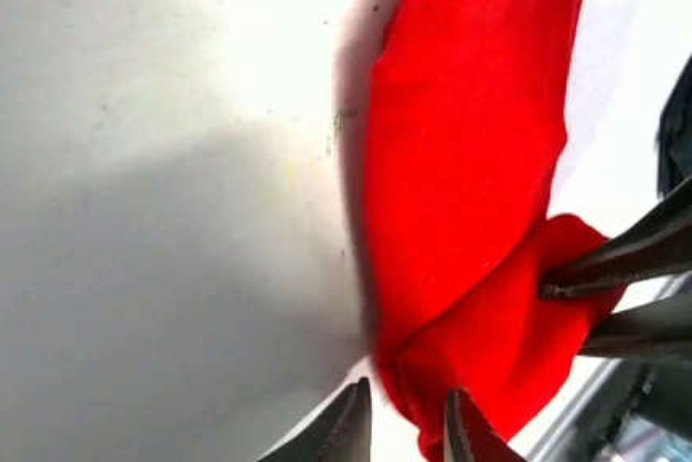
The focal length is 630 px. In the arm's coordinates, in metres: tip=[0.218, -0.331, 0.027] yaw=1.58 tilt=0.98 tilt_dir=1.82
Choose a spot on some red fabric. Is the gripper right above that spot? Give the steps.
Red fabric: at (469, 87)
Spot straight below the gripper: (348, 368)
Offset right in the picture ≈ 0.036 m
Offset up in the picture ≈ 0.062 m
Picture right, in the arm's axes = (cos(yaw), sin(yaw)) = (cos(1.58), sin(1.58)) = (-0.009, 1.000)
Picture up, in the arm's axes = (-sin(yaw), cos(yaw)) = (-1.000, -0.009)
Move = offset right × picture right + offset up × picture up = 0.036 × (-0.009, 1.000) + 0.062 × (-1.000, -0.009) = (-0.062, 0.035) m
New position = tip + move = (0.218, -0.331) + (-0.062, 0.035) = (0.156, -0.296) m
Length of the move = √((-0.062)² + 0.035²) = 0.071 m
Lined up (within 0.02 m)? 0.071 ≥ 0.02, so no
